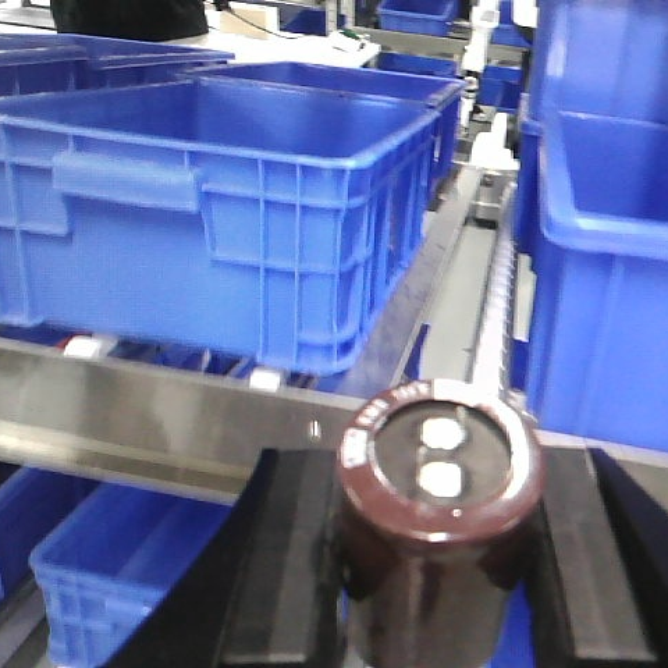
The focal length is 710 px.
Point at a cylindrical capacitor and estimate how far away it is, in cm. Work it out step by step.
Pixel: (439, 459)
Edge pixels: (341, 523), (530, 523)
Size in the image = 530 − 341 = 189 px
Actual size ≈ 2.6 cm
Distance from the camera = focal length × actual size / size in the image = 710 × 2.6 / 189 = 9.8 cm
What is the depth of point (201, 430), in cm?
52.6
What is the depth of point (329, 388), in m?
0.531
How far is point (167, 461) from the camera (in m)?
0.538
